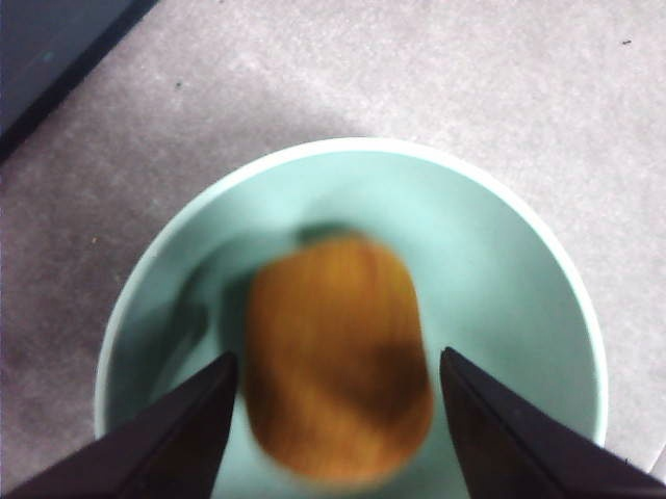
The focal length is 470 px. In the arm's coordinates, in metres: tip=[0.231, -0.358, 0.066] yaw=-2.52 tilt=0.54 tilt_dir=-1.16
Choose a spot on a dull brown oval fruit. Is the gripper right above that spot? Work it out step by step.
Dull brown oval fruit: pixel (338, 392)
Going straight down, the gripper lands at: (344, 363)
Gap right in the image ≈ -0.002 m
Gap up in the image ≈ -0.007 m
Image right, in the arm's axes = (cos(yaw), sin(yaw)) = (cos(-2.52), sin(-2.52)) = (-0.813, -0.582)
Image up, in the arm's axes = (-sin(yaw), cos(yaw)) = (0.582, -0.813)
Move = gap right × image right + gap up × image up = -0.002 × (-0.813, -0.582) + (-0.007) × (0.582, -0.813) = (-0.002, 0.007) m
Goal = tip + move = (0.231, -0.358) + (-0.002, 0.007) = (0.229, -0.351) m
Distance to move = √((-0.002)² + 0.007²) = 0.007 m
Lined up (within 0.02 m)? 0.007 < 0.02, so yes
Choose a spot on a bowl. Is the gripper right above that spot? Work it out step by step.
Bowl: pixel (503, 296)
Going straight down, the gripper lands at: (344, 363)
Gap right in the image ≈ 0.050 m
Gap up in the image ≈ 0.018 m
Image right, in the arm's axes = (cos(yaw), sin(yaw)) = (cos(-2.52), sin(-2.52)) = (-0.813, -0.582)
Image up, in the arm's axes = (-sin(yaw), cos(yaw)) = (0.582, -0.813)
Move = gap right × image right + gap up × image up = 0.050 × (-0.813, -0.582) + 0.018 × (0.582, -0.813) = (-0.030, -0.044) m
Goal = tip + move = (0.231, -0.358) + (-0.030, -0.044) = (0.201, -0.402) m
Distance to move = √((-0.030)² + (-0.044)²) = 0.053 m
Lined up (within 0.02 m)? 0.053 ≥ 0.02, so no
